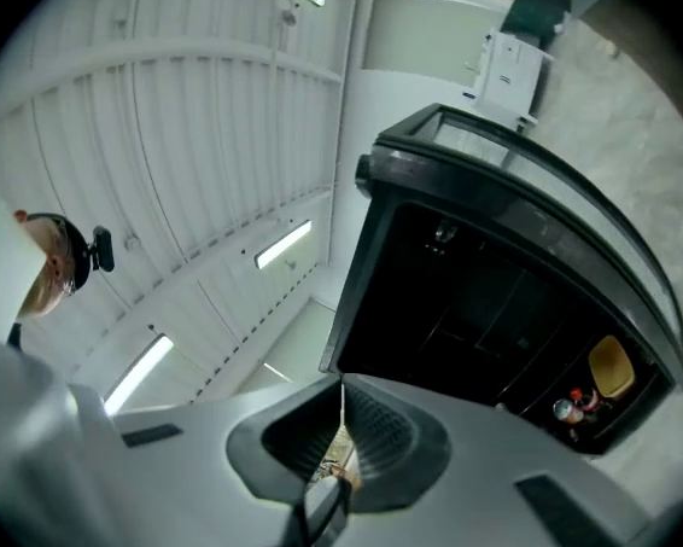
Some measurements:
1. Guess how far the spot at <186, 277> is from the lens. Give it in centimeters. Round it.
Approx. 144cm.
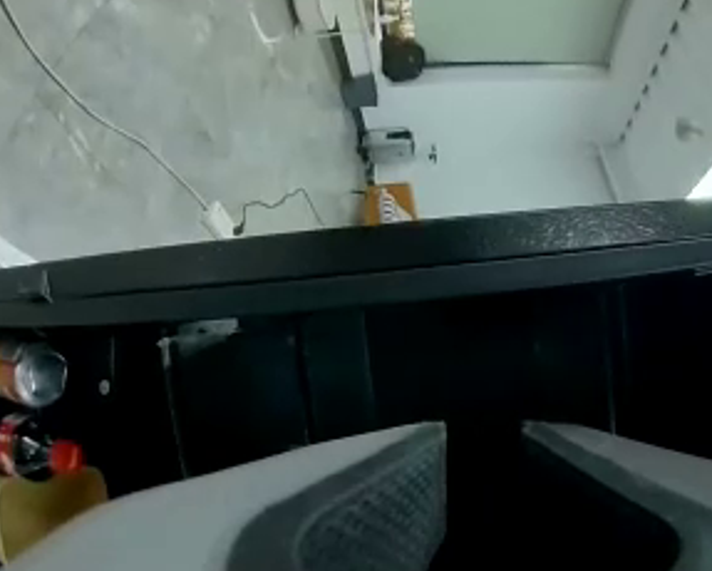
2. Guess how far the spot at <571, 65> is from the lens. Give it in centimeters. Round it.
Approx. 270cm.
